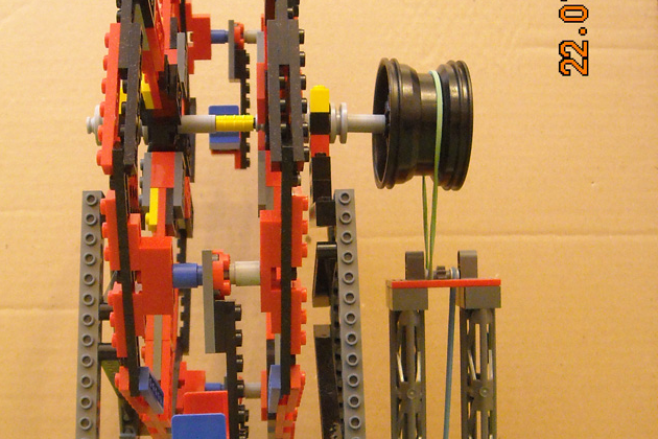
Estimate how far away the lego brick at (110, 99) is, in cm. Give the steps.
Opposite edges: (114, 22), (106, 174)
Real span ≈ 4.8 cm
Span in the image = √((114 − 106)² + (174 − 22)²) = 152 px
Focal length ≈ 1080 px
Depth = focal length × real span / span in the image = 1080 × 4.8 / 152 = 34.1 cm
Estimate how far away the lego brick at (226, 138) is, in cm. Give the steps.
Opposite edges: (224, 105), (224, 152)
Real span ≈ 2.5 cm
Span in the image = 152 − 105 = 47 px
Depth = focal length × real span / span in the image = 1080 × 2.5 / 47 = 57.4 cm
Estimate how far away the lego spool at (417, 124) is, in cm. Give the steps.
Opposite edges: (451, 60), (450, 190)
Real span ≈ 5.6 cm
Span in the image = √((451 − 450)² + (190 − 60)²) = 130 px
Depth = focal length × real span / span in the image = 1080 × 5.6 / 130 = 46.5 cm
